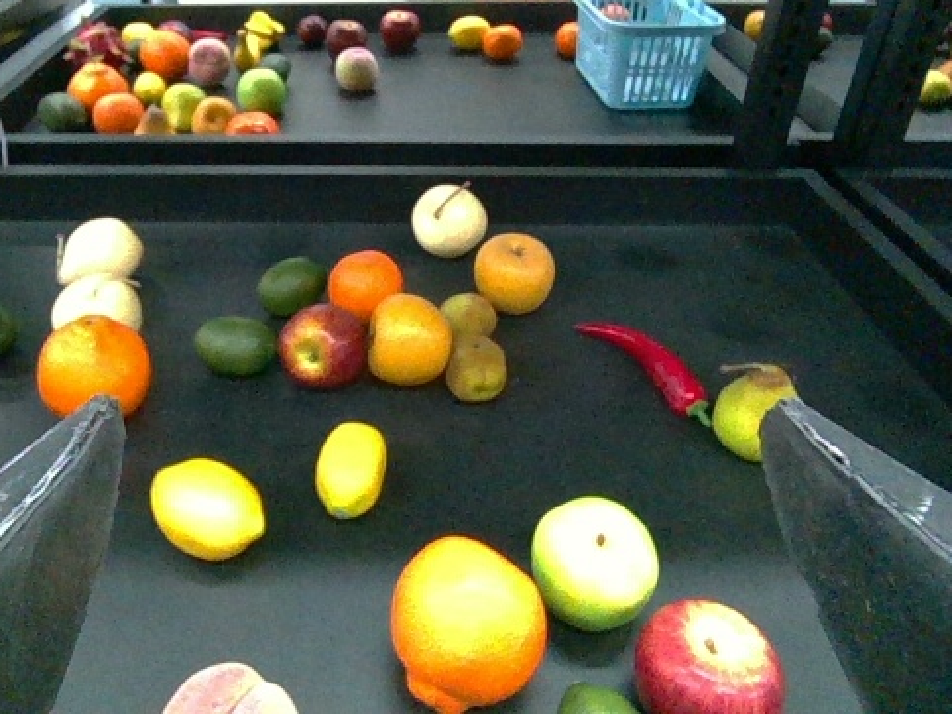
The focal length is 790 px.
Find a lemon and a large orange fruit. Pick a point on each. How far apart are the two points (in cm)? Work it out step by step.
Lemon: at (207, 508), depth ≈ 55.7 cm
Large orange fruit: at (465, 614), depth ≈ 45.8 cm
Difference in the image plane ≈ 17.5 cm
Depth difference = 55.7 − 45.8 = 9.9 cm
Straight-line distance = √(difference in the image plane² + depth difference²) = √(17.5² + 9.9²) = 20.1 cm
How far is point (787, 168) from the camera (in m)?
1.08
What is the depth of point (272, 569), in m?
0.57
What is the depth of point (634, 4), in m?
1.55
